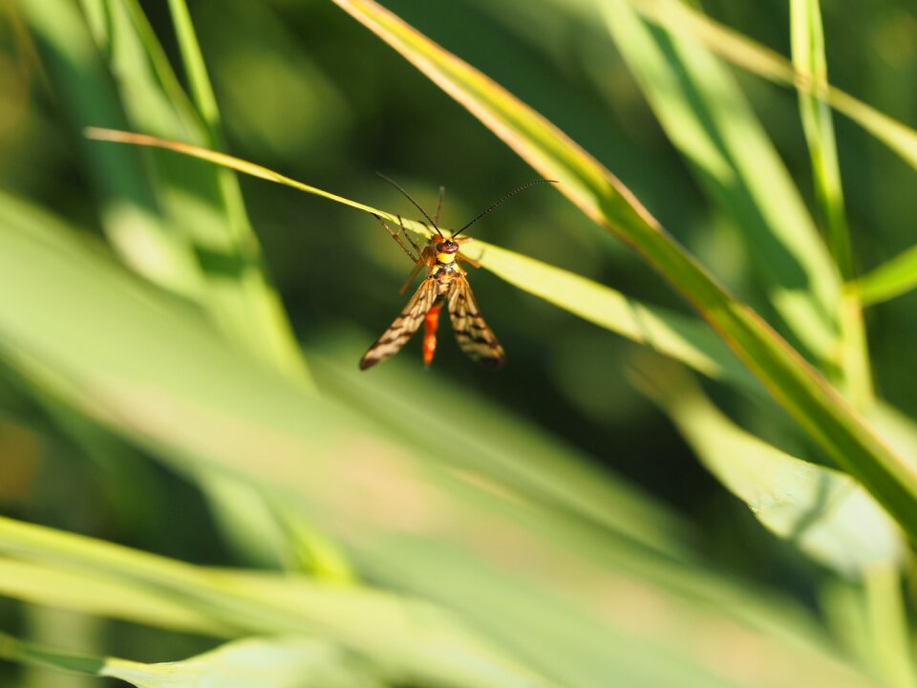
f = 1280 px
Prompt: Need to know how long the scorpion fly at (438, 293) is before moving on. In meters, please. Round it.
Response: I'd put the scorpion fly at (438, 293) at 0.02 m.

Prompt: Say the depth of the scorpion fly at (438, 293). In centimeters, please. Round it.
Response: About 16 cm from the camera.

